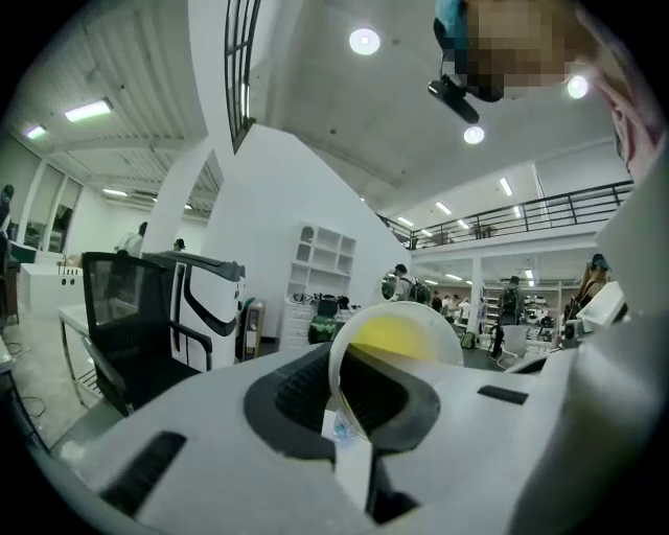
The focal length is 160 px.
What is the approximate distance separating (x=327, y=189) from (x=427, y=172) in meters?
5.060

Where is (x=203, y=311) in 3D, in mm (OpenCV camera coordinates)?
(-792, 280, 776)

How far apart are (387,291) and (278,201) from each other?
101.18 inches

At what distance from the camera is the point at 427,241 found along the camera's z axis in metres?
5.313

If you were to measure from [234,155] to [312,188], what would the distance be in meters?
1.415

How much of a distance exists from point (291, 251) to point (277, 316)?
0.980 meters

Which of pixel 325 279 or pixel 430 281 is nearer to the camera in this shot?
pixel 325 279

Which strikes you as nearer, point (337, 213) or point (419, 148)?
point (337, 213)

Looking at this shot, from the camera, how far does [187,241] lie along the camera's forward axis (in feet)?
10.332

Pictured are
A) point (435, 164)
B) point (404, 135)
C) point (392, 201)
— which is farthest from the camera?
point (392, 201)

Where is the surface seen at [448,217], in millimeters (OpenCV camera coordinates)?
(5757, -2416, 6740)

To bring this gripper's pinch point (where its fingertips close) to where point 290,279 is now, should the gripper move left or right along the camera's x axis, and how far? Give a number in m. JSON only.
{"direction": "left", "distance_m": 0.615}

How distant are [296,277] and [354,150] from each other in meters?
5.339

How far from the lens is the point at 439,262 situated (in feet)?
15.477

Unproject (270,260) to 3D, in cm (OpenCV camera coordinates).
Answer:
(-92.0, -7.4, 217.7)

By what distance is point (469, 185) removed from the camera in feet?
13.760

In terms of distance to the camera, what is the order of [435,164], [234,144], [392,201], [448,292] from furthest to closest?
1. [392,201]
2. [448,292]
3. [435,164]
4. [234,144]

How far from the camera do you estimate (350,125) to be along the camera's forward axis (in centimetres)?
397.1

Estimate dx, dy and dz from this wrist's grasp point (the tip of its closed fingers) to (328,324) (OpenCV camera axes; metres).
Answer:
(-0.072, 0.639, 1.685)

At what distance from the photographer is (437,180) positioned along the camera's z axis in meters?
4.981

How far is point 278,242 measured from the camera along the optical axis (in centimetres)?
223.6

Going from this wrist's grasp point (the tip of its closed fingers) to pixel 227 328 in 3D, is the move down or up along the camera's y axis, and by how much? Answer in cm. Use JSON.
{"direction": "down", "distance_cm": 38.5}

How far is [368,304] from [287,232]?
74.55 inches

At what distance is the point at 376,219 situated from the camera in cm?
303.8

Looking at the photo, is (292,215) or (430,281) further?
(430,281)

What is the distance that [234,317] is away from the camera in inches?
42.73

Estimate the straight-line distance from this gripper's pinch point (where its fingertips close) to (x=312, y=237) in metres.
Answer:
2.254
